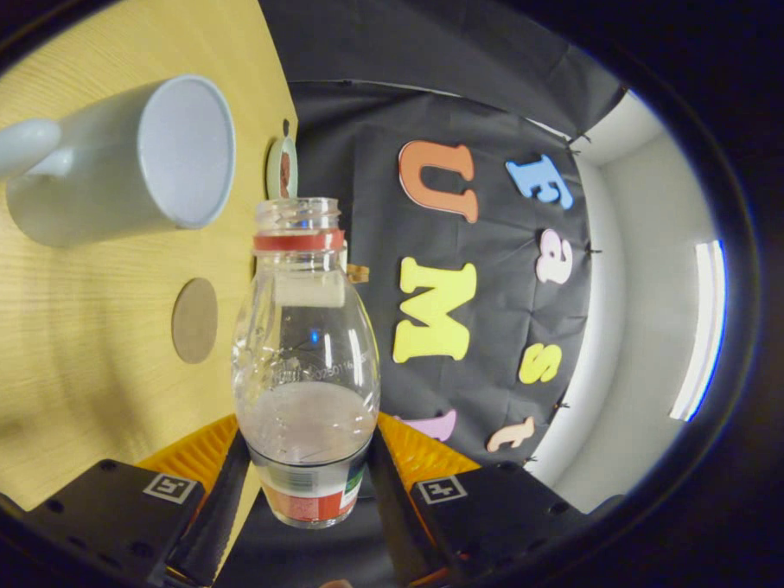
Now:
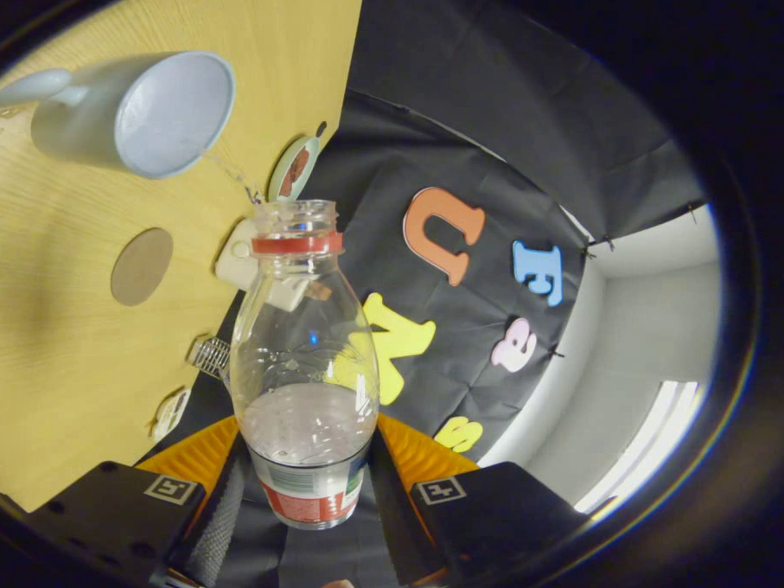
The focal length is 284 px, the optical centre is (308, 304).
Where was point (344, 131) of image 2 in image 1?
[306, 121]
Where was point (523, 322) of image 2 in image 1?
[550, 232]
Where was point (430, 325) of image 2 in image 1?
[469, 268]
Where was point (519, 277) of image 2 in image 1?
[526, 192]
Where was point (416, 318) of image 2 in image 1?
[453, 266]
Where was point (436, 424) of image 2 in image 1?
[515, 359]
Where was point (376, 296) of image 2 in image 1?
[409, 259]
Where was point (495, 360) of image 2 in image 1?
[542, 277]
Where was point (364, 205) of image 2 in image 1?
[358, 181]
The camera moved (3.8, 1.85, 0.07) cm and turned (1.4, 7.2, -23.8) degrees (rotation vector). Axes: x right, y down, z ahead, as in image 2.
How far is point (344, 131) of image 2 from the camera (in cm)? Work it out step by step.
Match in image 1: (306, 121)
Lens distortion: too large to triangulate
Estimated depth: about 80.5 cm
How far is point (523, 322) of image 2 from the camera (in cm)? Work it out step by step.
Match in image 1: (550, 232)
Lens distortion: too large to triangulate
Estimated depth: about 95.6 cm
